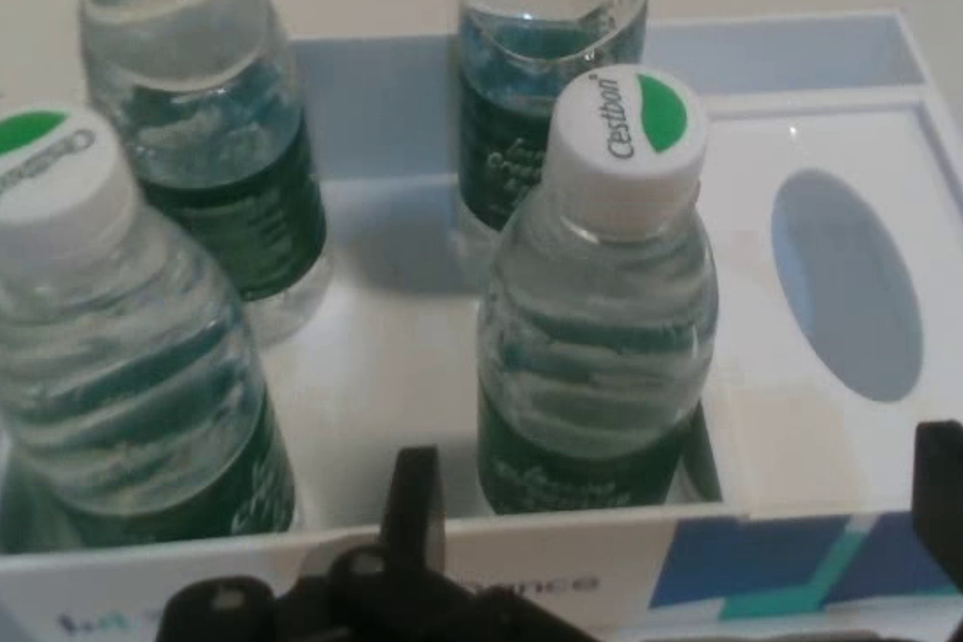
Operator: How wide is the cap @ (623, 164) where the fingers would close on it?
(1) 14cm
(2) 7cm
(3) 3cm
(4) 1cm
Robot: 3
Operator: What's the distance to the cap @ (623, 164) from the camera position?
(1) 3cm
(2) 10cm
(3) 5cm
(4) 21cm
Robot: 4
